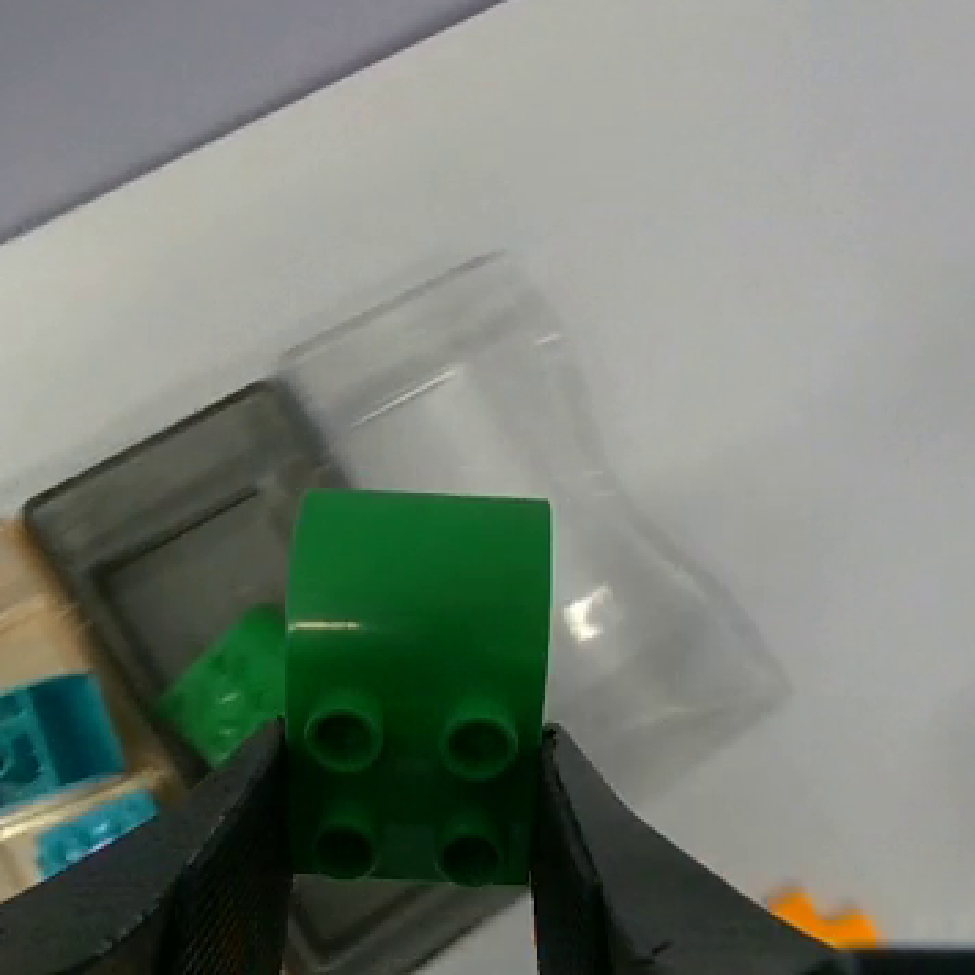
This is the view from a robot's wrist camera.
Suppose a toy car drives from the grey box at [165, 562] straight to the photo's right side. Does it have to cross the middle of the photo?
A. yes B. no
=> A. yes
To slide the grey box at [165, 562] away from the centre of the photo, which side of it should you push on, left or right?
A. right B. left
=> A. right
